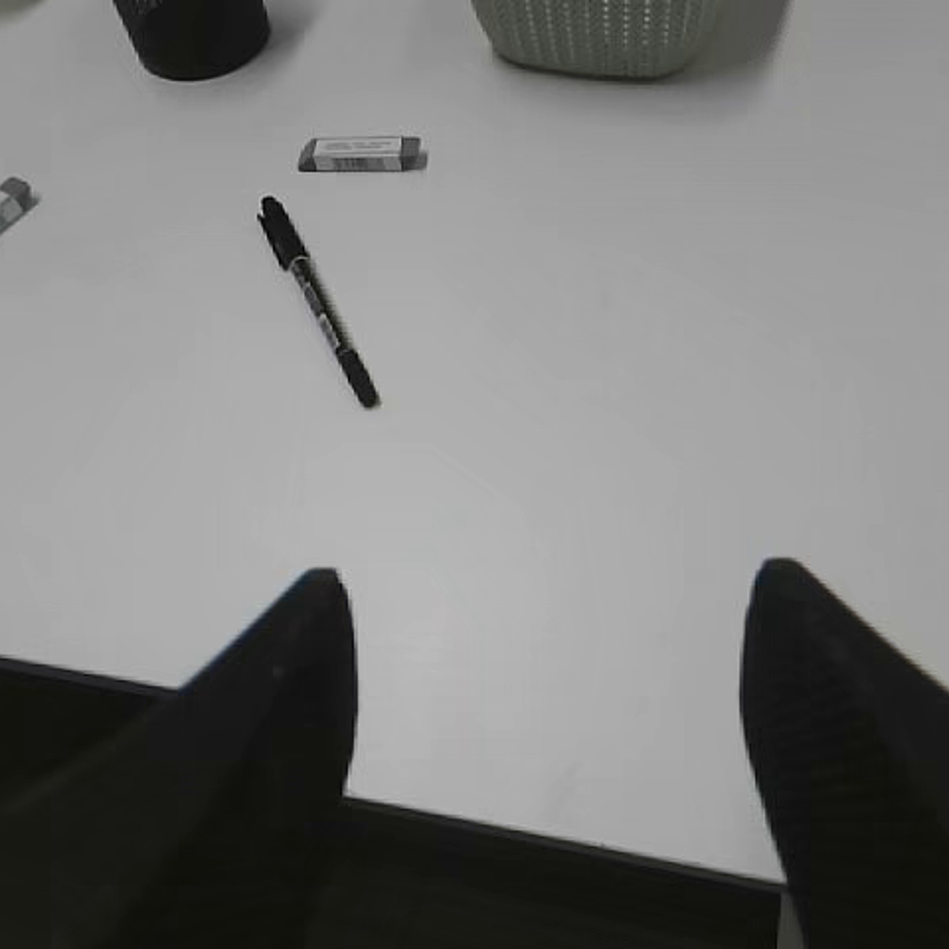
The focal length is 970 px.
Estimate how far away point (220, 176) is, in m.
0.502
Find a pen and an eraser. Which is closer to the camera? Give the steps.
Pen: at (319, 303), depth ≈ 43.9 cm
Eraser: at (362, 151), depth ≈ 49.3 cm
Comparison: 43.9 < 49.3
Answer: pen
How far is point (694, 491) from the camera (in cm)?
38.4
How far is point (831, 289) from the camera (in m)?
0.439
